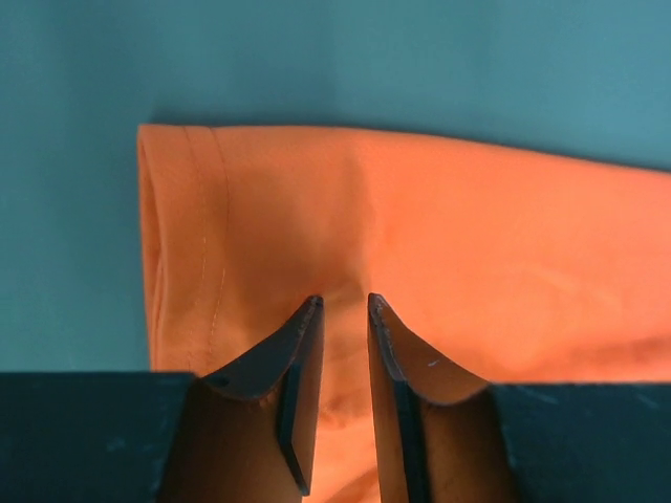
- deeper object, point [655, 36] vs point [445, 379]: Point [655, 36]
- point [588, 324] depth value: 19.3 cm
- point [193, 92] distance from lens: 11.4 cm
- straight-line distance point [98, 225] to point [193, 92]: 4.7 cm
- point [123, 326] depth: 13.0 cm
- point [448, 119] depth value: 14.7 cm
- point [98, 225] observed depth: 11.7 cm
